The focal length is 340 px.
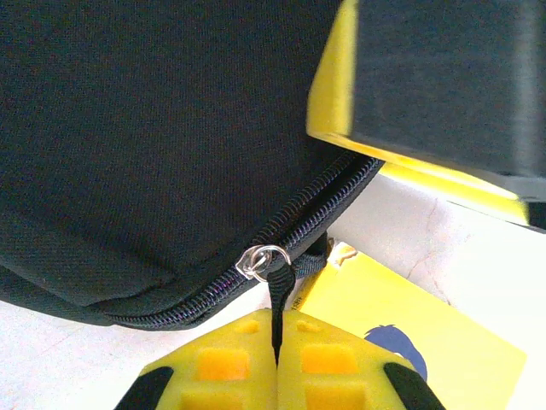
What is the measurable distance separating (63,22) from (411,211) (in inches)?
8.49

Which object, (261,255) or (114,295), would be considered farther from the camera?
(114,295)

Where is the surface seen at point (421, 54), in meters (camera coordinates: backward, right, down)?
(-0.064, 0.029, -0.029)

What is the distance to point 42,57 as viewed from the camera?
0.526ft

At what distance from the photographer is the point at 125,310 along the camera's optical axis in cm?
13.0

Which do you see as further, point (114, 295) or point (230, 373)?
point (114, 295)

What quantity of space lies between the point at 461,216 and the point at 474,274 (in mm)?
39

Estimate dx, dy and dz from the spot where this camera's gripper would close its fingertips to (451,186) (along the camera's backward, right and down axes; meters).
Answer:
(-0.029, 0.064, -0.041)

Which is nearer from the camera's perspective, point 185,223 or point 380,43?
point 380,43

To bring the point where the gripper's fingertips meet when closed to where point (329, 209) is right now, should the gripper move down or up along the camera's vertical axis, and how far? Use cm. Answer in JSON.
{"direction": "up", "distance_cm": 3.2}

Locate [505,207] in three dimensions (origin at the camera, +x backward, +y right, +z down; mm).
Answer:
(-120, 84, 2)

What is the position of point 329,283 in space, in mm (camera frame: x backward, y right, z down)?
(-186, 31, 44)

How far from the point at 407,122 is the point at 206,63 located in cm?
12.9

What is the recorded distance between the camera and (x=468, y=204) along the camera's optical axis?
0.419ft

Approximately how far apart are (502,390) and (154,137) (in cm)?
24.8

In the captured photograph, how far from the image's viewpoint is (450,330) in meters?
0.197

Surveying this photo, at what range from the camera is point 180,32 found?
0.168 m

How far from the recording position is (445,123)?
6.1cm

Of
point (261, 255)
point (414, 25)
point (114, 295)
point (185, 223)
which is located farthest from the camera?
point (185, 223)

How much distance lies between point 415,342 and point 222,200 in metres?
0.139

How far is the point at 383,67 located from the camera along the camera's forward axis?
69 millimetres

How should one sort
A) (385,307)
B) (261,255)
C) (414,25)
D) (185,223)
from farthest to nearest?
(385,307)
(185,223)
(261,255)
(414,25)

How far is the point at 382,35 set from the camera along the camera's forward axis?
70 millimetres

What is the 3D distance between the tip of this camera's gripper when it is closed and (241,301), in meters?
0.101

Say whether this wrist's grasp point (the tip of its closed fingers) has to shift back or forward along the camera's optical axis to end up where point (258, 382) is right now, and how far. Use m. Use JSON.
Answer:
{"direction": "back", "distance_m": 0.035}

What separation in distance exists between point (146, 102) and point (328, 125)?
0.383 feet

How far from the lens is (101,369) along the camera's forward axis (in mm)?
177
